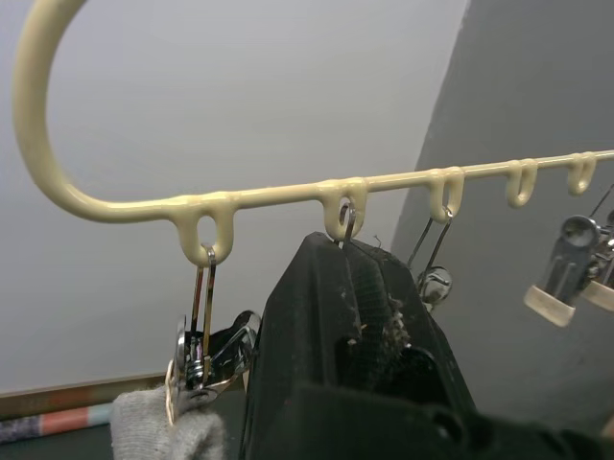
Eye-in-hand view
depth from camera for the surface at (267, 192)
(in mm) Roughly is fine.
100

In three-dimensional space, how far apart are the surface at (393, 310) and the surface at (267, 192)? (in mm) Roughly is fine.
48

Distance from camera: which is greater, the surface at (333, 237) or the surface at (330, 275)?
surface at (333, 237)

